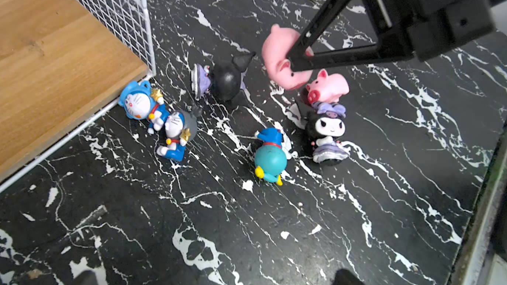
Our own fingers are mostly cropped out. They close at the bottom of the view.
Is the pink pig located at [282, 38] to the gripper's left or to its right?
Right, I think.
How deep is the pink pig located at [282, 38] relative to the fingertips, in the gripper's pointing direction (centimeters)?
14.0 centimeters forward.
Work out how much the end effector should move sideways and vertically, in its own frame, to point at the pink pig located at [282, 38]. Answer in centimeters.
Move 5.0 centimeters right and 6.9 centimeters up.
